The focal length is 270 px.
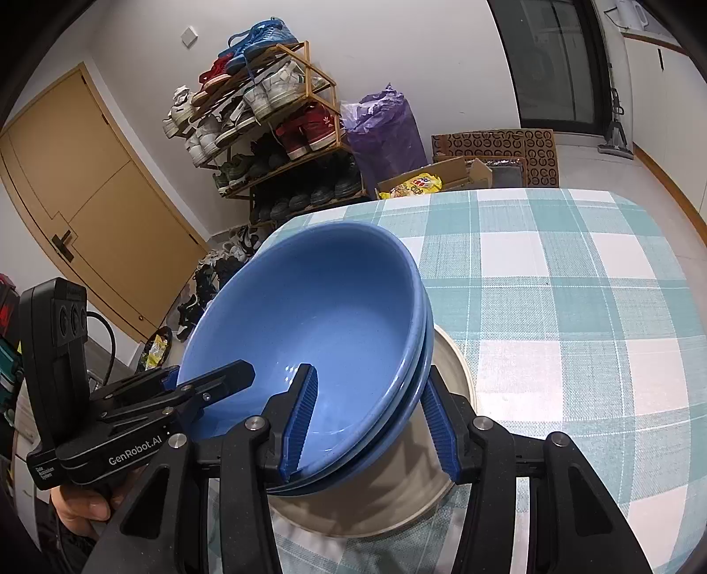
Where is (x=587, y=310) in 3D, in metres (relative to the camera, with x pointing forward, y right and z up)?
(0.200, 0.216, -0.005)

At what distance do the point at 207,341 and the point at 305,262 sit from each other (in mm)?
98

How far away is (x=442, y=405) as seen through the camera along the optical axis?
8.8 cm

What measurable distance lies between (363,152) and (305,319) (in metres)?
0.72

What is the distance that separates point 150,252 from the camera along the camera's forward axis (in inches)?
56.63

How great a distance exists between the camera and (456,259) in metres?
0.30

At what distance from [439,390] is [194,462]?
0.295 feet

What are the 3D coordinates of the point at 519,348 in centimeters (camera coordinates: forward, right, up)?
(21.2, 13.6, -3.9)

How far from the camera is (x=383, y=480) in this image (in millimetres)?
171

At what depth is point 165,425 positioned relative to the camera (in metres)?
0.09

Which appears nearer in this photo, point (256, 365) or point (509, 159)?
point (256, 365)

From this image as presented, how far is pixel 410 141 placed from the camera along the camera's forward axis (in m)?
0.80

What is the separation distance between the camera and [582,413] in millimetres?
153

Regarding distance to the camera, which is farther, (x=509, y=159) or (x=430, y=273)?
(x=509, y=159)

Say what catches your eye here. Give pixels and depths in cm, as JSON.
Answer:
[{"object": "cream plate", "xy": [454, 380], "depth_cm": 19.3}]

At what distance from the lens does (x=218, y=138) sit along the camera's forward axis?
0.76m

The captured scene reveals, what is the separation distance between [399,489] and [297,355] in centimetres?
13.0

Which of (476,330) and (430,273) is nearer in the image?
(476,330)
